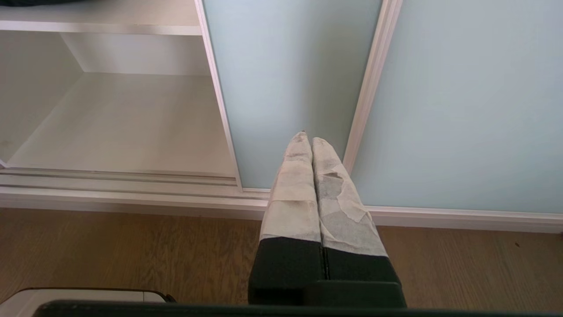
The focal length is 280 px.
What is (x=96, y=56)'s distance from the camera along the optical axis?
1.10m

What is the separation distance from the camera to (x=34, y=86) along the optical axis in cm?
93.4

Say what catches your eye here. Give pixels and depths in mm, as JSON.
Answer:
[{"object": "wood floor", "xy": [131, 256], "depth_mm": 769}, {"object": "sliding door", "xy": [286, 87], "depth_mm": 516}]

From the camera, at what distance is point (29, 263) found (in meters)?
0.75

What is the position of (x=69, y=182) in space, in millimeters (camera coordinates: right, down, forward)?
(-639, 59, 831)

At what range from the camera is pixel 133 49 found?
107.1cm

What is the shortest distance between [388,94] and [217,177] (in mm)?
550

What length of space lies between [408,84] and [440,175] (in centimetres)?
29.5

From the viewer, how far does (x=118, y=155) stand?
0.89 meters

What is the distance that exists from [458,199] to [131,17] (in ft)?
2.78

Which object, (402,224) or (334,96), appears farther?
(402,224)

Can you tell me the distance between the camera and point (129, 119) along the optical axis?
983 mm

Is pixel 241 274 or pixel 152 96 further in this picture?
pixel 152 96

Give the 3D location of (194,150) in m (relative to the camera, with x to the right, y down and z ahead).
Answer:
(-0.288, -0.037, 0.906)

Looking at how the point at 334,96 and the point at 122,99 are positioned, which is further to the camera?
the point at 122,99

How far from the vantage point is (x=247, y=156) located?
0.68 meters

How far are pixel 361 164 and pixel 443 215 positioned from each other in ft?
1.12

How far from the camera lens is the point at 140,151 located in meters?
0.90
